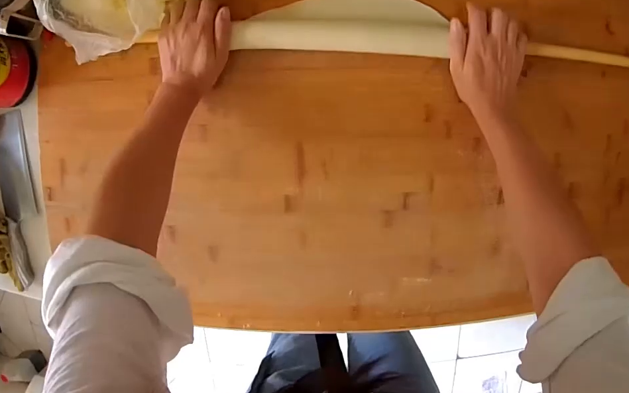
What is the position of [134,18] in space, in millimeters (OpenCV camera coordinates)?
(-210, -193, 399)

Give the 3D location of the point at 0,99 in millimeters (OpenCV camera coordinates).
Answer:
(-463, -116, 452)

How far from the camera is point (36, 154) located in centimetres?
52.1

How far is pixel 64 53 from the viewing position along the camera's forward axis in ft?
1.577

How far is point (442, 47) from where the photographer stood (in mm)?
454

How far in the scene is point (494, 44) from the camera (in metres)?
0.406

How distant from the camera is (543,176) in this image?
35.7 centimetres

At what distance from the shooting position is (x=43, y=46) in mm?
490

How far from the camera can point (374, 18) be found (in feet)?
1.486

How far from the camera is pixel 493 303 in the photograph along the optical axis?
1.659ft

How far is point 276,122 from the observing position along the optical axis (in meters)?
0.493
